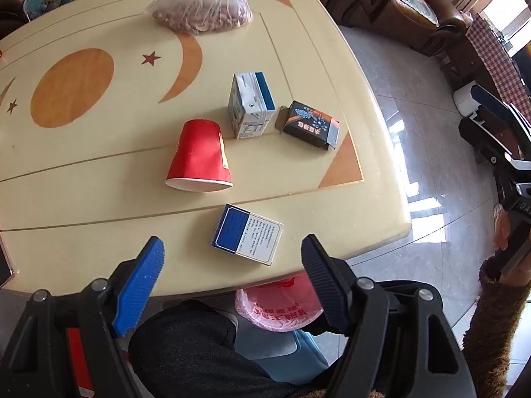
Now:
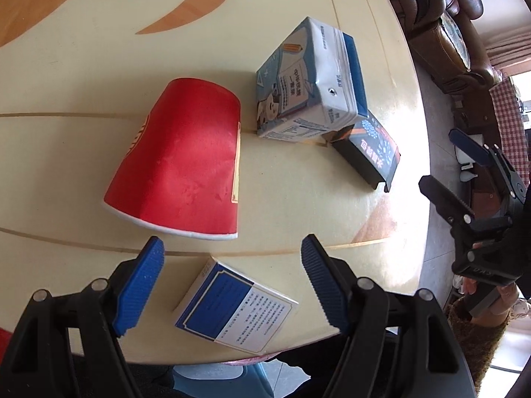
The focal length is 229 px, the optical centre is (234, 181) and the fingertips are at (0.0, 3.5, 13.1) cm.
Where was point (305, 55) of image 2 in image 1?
[237, 93]
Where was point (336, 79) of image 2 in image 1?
[253, 99]
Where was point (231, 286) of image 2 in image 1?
[237, 215]
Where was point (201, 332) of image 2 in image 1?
[226, 247]
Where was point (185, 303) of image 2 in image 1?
[215, 231]
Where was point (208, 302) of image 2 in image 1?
[226, 227]
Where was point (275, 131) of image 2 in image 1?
[241, 133]
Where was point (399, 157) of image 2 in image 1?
[337, 124]
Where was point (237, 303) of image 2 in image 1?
[243, 225]
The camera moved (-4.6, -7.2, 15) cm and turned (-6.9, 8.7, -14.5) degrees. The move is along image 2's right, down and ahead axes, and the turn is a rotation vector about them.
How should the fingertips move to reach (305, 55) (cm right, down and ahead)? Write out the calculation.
Match in image 1: (237, 93)
Lens distortion: too large to triangulate
Estimated depth ≈ 11.3 cm
Right of the camera ≈ 4.1 cm
Down from the camera ≈ -7.3 cm
From the fingertips = (right, down, depth) − fingertips = (4.1, -7.3, 11.3) − (0.0, 3.5, 13.1) = (4.1, -10.8, -1.8) cm
Would the fingertips close on that exact spot? no
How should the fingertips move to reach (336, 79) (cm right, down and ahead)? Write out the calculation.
Match in image 1: (253, 99)
Lens distortion: too large to triangulate
Estimated depth ≈ 11.3 cm
Right of the camera ≈ 5.8 cm
Down from the camera ≈ -5.8 cm
From the fingertips = (right, down, depth) − fingertips = (5.8, -5.8, 11.3) − (0.0, 3.5, 13.1) = (5.8, -9.3, -1.8) cm
Would the fingertips close on that exact spot? no
